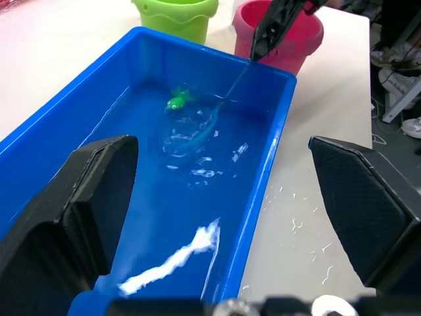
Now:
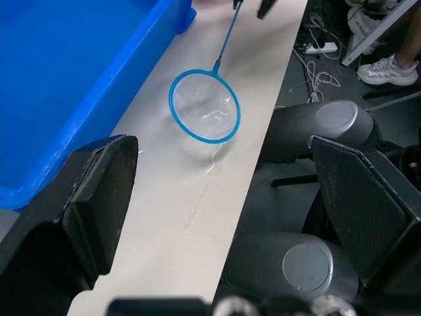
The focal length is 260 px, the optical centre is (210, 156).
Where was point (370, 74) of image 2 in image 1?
[417, 128]
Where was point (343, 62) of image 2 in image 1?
[383, 120]
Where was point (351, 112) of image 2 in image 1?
out of view
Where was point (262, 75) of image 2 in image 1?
hidden
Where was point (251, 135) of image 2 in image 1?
hidden
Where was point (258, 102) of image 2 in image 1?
hidden
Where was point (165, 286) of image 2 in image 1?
out of view
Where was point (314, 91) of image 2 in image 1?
hidden
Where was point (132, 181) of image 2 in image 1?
on the gripper
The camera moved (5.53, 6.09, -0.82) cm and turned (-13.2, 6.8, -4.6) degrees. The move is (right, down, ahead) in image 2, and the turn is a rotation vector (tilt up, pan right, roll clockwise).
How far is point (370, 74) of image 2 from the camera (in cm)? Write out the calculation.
Match in image 1: (417, 128)
Lens distortion: too large to triangulate
Estimated depth ≈ 120.3 cm
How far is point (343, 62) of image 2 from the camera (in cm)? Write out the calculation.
Match in image 1: (383, 120)
Lens distortion: small
Corrected for the turn = (383, 120) rotated by (13.2, -6.8, 4.6) degrees = (354, 74)
Parallax in y = 74 - 62 = 12 px
Pixels from centre = 74 - 156 = -82 px
Depth = (focal length * move down - pixels from centre * move ahead) / parallax = (260 * 6.09 - (-82) * (-0.82)) / 12 = (1583.4 - 67.24) / 12 = 1516.16 / 12 = 126.3 cm
